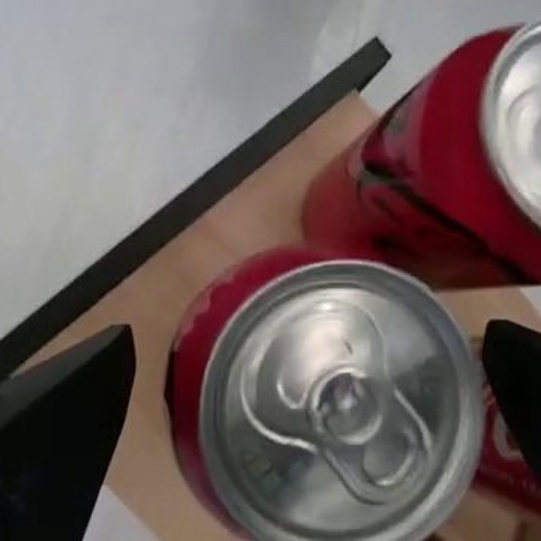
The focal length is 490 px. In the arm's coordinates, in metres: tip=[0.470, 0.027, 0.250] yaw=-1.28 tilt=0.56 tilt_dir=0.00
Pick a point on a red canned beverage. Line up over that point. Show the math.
Red canned beverage: at (323, 383)
Where the gripper would land: (312, 352)
Offset right in the image ≈ -0.004 m
Offset up in the image ≈ -0.005 m
Image right, in the arm's axes = (cos(yaw), sin(yaw)) = (cos(-1.28), sin(-1.28)) = (0.287, -0.958)
Image up, in the arm's axes = (-sin(yaw), cos(yaw)) = (0.958, 0.287)
Move = offset right · image right + offset up · image up = -0.004 · (0.287, -0.958) + (-0.005) · (0.958, 0.287) = (-0.006, 0.002) m
New position = tip + move = (0.470, 0.027) + (-0.006, 0.002) = (0.464, 0.029) m
Distance to move = √((-0.006)² + 0.002²) = 0.006 m
Already lined up (within 0.02 m)? 0.006 < 0.02, so yes
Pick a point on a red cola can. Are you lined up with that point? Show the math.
Red cola can: at (522, 172)
Where the gripper would land: (312, 352)
Offset right in the image ≈ 0.043 m
Offset up in the image ≈ 0.039 m
Image right, in the arm's axes = (cos(yaw), sin(yaw)) = (cos(-1.28), sin(-1.28)) = (0.287, -0.958)
Image up, in the arm's axes = (-sin(yaw), cos(yaw)) = (0.958, 0.287)
Move = offset right · image right + offset up · image up = 0.043 · (0.287, -0.958) + 0.039 · (0.958, 0.287) = (0.050, -0.030) m
New position = tip + move = (0.470, 0.027) + (0.050, -0.030) = (0.520, -0.003) m
Distance to move = √(0.050² + (-0.030)²) = 0.058 m
Lined up (within 0.02 m)? 0.058 ≥ 0.02, so no
